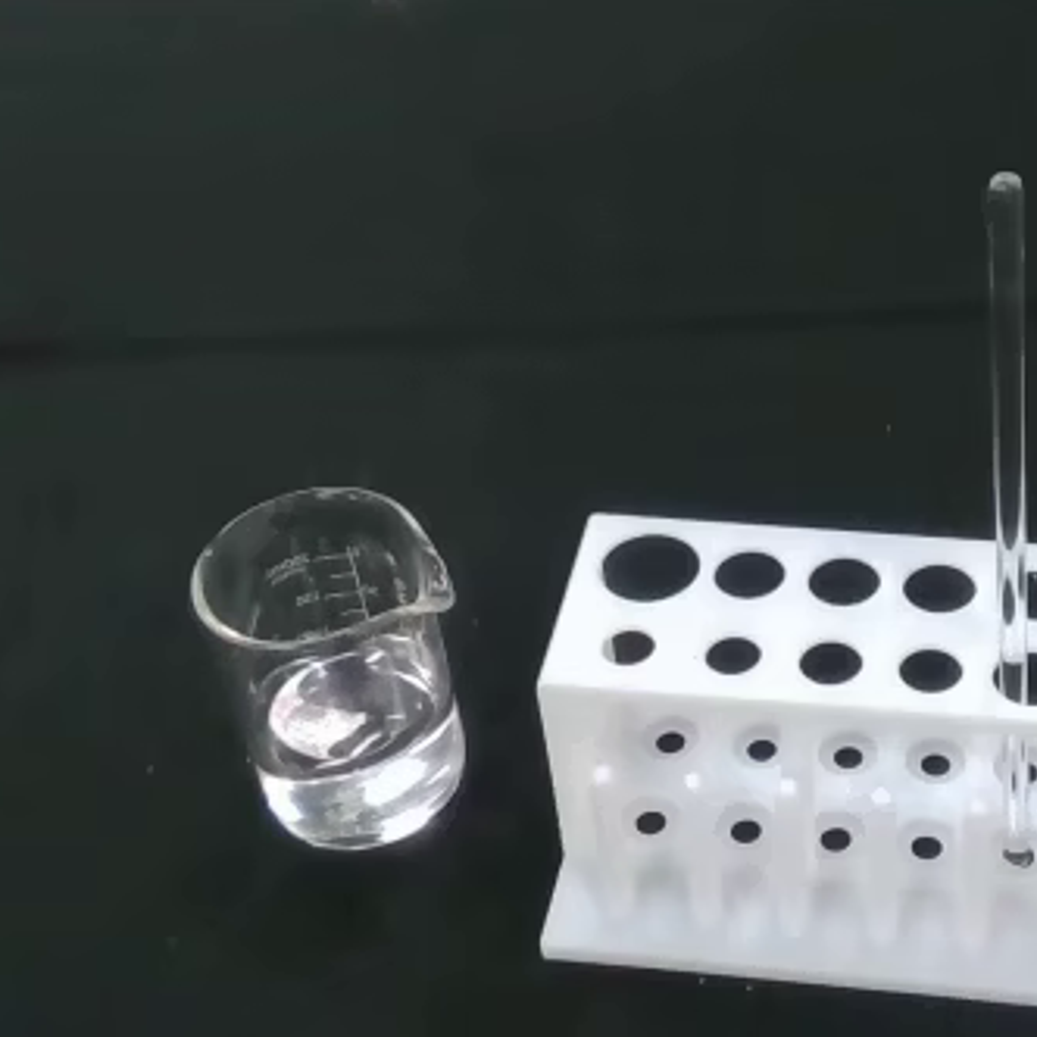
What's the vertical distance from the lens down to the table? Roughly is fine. 500 mm.
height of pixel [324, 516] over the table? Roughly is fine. 88 mm.
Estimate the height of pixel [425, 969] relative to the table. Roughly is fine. 0 mm.
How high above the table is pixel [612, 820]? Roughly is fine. 47 mm.
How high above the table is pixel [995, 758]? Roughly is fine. 74 mm.
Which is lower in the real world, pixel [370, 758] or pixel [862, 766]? Pixel [370, 758].
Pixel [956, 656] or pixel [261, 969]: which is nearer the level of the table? Pixel [261, 969].
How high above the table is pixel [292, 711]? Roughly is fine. 62 mm.
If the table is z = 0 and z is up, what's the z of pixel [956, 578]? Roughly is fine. 79 mm.
